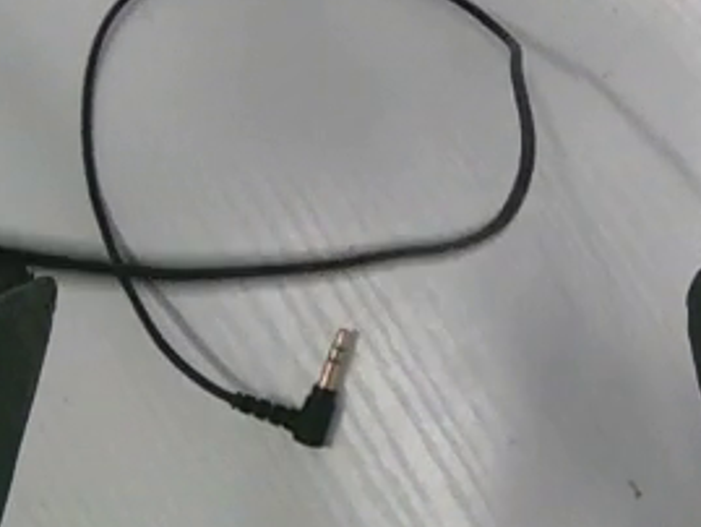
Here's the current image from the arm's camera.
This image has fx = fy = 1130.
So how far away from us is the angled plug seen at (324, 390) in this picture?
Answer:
10.7 inches
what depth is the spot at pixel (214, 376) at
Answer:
11.2 inches
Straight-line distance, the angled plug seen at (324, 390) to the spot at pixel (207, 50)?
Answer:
3.8 inches
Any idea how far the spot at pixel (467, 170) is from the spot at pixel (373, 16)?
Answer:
1.9 inches
